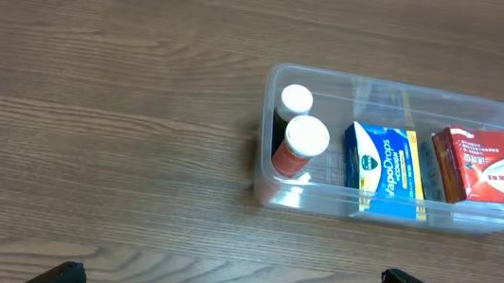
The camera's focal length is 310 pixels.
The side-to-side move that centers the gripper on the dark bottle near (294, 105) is 6 centimetres right.
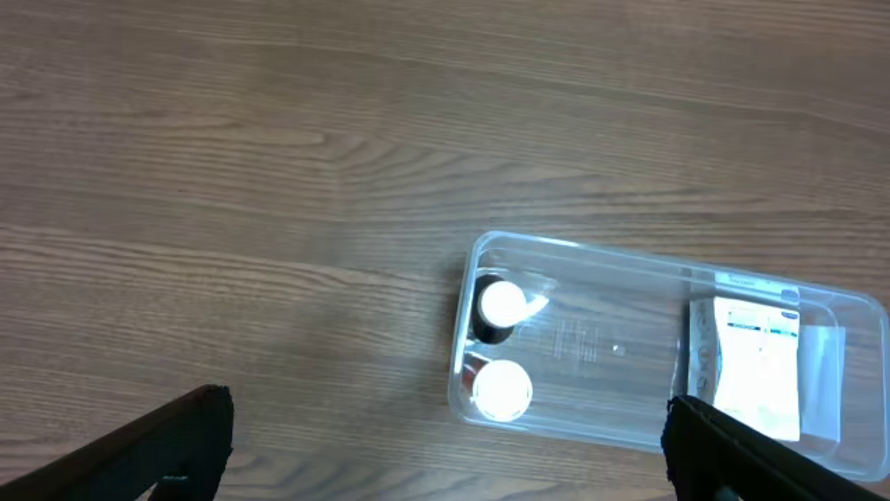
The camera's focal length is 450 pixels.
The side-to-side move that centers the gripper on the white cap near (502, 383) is 3 centimetres right.
